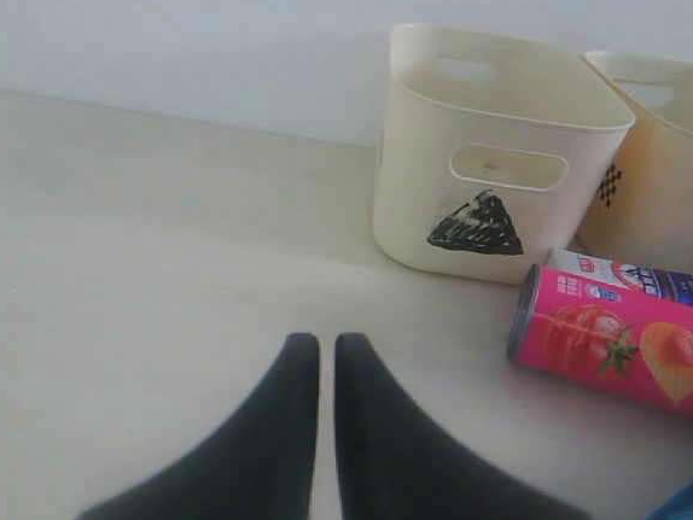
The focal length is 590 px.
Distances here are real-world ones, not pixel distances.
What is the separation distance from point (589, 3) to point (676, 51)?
4.16 inches

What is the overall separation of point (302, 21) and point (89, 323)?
382 millimetres

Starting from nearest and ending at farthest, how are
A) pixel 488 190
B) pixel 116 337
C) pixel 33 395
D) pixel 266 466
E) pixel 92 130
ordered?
1. pixel 266 466
2. pixel 33 395
3. pixel 116 337
4. pixel 488 190
5. pixel 92 130

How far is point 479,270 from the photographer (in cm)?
46.7

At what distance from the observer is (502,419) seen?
359 millimetres

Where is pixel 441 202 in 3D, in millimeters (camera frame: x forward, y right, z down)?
(431, 69, -42)

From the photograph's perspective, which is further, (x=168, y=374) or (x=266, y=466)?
(x=168, y=374)

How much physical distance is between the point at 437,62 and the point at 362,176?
14.1cm

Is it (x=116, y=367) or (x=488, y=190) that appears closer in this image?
(x=116, y=367)

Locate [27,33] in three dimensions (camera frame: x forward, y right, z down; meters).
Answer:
(0.626, -0.341, -0.243)

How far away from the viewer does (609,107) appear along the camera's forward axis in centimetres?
45.9

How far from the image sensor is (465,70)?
61.5cm

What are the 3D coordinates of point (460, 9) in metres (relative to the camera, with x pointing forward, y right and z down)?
(0.588, 0.113, -0.250)

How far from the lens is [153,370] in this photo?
1.144ft

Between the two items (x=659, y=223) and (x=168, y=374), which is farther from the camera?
(x=659, y=223)

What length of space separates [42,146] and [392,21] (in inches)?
14.31

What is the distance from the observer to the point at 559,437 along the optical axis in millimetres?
354

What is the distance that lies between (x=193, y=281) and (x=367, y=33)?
33.5 centimetres

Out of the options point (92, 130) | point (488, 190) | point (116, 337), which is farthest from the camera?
point (92, 130)

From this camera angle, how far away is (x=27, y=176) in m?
0.510

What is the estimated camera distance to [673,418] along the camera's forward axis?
381 mm

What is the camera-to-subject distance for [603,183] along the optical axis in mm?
505

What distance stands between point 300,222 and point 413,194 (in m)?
0.119
